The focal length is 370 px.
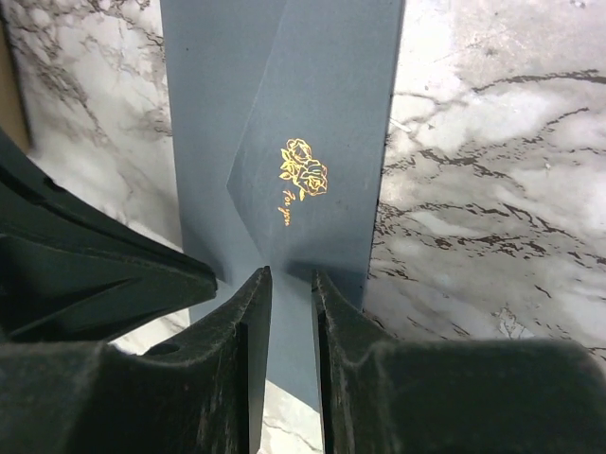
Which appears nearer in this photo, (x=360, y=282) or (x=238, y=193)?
(x=360, y=282)

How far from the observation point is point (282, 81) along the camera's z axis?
0.134 metres

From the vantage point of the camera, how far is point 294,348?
0.568 feet

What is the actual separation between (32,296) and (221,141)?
0.324ft

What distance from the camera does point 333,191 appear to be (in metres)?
0.135

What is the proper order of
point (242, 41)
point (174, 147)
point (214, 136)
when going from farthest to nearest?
point (174, 147)
point (214, 136)
point (242, 41)

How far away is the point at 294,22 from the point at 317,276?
88 millimetres

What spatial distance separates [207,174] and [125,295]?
0.214 feet

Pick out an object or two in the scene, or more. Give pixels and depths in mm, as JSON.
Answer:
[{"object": "envelope", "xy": [208, 113], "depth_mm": 161}]

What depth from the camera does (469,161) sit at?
0.346ft

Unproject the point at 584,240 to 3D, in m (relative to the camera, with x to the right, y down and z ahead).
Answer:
(0.072, 0.003, 0.095)

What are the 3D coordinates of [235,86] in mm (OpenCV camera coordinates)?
(-28, -57, 148)

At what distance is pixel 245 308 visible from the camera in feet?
0.339

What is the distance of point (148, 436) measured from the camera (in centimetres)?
4.8

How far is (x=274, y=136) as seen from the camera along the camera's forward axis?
0.470 feet

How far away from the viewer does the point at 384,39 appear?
109mm

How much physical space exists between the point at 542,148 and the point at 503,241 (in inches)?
1.08

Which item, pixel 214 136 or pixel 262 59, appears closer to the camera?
pixel 262 59
